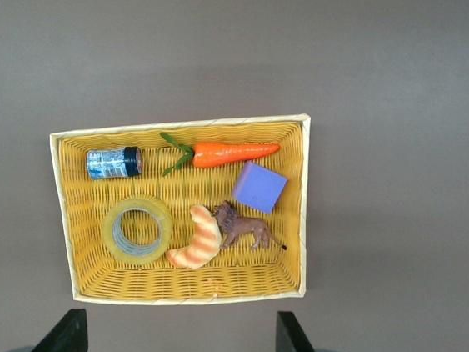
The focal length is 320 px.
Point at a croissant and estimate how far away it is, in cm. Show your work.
Position in the image: (197, 239)
Opposite edges: (184, 267), (212, 215)
Size in pixels = sqrt((212 - 184)**2 + (267 - 215)**2) = 59 px
Physical size ~ 10.2 cm
Distance from the camera = focal length * physical size / size in pixels = 320 * 10.2 / 59 = 55.3 cm
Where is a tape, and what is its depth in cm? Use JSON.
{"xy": [137, 232], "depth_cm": 57.6}
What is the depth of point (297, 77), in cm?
52.0
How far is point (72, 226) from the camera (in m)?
0.526
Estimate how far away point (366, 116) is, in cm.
53.0
